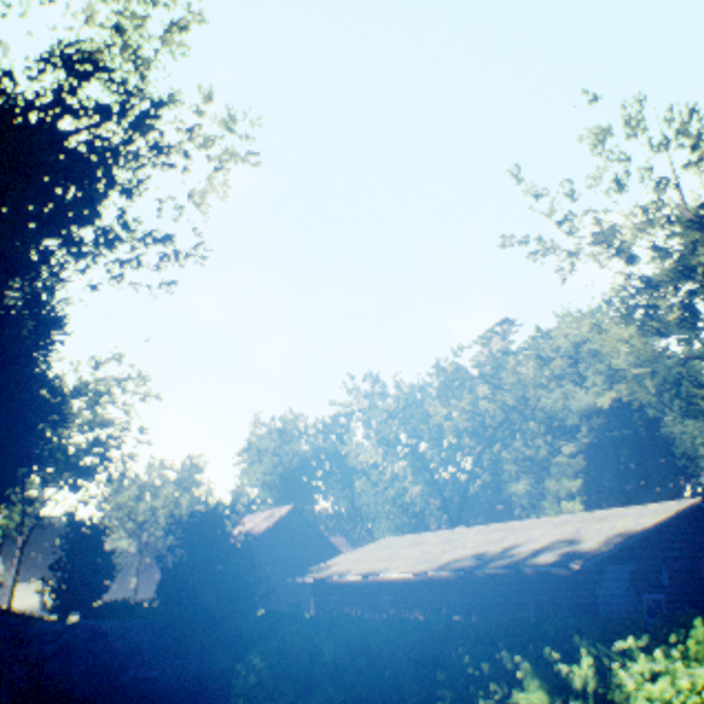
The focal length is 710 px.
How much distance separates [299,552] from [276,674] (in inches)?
2270

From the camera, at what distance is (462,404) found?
55.5 meters

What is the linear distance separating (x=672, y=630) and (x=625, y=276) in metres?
27.9

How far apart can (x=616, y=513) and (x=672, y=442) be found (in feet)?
164

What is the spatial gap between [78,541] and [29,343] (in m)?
11.9

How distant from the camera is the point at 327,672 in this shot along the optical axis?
8678 mm

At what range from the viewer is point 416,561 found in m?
30.9

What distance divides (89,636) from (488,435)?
136 ft

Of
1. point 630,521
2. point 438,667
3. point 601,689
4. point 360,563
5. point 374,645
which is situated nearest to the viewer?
point 601,689

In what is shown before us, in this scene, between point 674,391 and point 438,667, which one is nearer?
point 438,667

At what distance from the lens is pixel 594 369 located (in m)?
78.2

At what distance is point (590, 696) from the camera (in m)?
6.17

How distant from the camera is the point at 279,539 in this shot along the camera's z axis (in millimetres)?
64158

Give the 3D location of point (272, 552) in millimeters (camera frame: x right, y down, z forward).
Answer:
(-7087, 17895, 63503)

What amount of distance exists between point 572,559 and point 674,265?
15088 millimetres

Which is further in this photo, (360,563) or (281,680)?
(360,563)

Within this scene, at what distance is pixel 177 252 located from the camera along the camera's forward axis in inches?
1111

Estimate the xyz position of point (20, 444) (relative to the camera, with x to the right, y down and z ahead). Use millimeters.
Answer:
(-22534, 6305, 48613)

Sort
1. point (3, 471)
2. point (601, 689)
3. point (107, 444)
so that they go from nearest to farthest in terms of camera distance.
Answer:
point (601, 689) < point (3, 471) < point (107, 444)

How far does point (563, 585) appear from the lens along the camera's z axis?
77.1 feet

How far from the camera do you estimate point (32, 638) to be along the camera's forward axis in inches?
681

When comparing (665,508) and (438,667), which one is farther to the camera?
(665,508)

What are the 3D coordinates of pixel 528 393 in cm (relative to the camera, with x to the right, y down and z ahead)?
(1351, 322, 5396)
